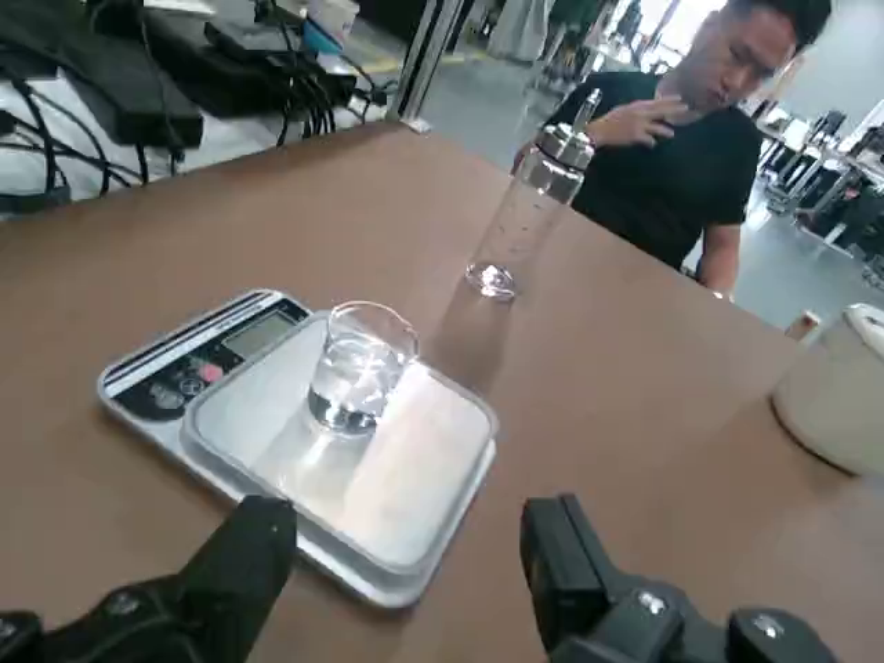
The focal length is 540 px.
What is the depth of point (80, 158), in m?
0.42
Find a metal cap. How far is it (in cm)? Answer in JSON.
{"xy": [565, 145], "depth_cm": 46.2}
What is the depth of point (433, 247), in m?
0.57
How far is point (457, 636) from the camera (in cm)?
27.1
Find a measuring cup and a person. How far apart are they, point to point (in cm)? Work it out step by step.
Measuring cup: pixel (357, 368), depth ≈ 27.6 cm
Person: pixel (684, 138), depth ≈ 117.1 cm
Difference across the image ≈ 73.0 cm
Depth difference = 117.1 - 27.6 = 89.5 cm
Distance = √(difference across the image² + depth difference²) = √(73.0² + 89.5²) = 115.5 cm
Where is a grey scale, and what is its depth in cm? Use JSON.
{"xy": [311, 431], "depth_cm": 29.8}
